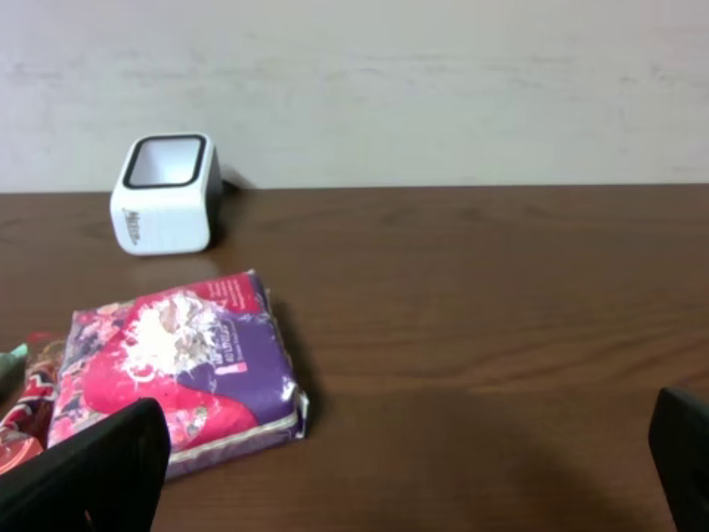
Along where the gripper points, the separation between its tips and the pink-and-purple packet is 15 cm.
Relative to the end effector, the pink-and-purple packet falls on the left.
